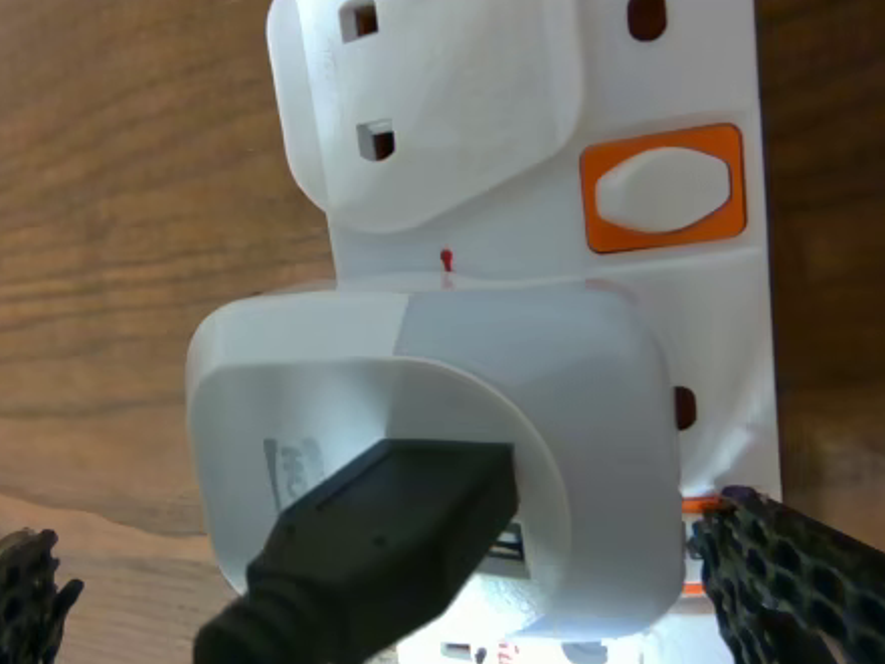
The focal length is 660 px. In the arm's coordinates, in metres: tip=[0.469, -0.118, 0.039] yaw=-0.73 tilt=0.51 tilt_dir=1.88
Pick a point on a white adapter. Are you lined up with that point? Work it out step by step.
White adapter: pixel (517, 107)
Going straight down, the gripper lands at: (457, 454)
Offset right in the picture ~ 0.016 m
Offset up in the picture ~ 0.066 m
Picture right, in the arm's axes = (cos(yaw), sin(yaw)) = (cos(-0.73), sin(-0.73)) = (0.745, -0.667)
Picture up, in the arm's axes = (-sin(yaw), cos(yaw)) = (0.667, 0.745)
Move = offset right * picture right + offset up * picture up = 0.016 * (0.745, -0.667) + 0.066 * (0.667, 0.745) = (0.056, 0.038) m
New position = tip + move = (0.469, -0.118) + (0.056, 0.038) = (0.525, -0.080) m
Length of the move = sqrt(0.056**2 + 0.038**2) = 0.068 m
Lined up (within 0.02 m)? 0.068 >= 0.02, so no
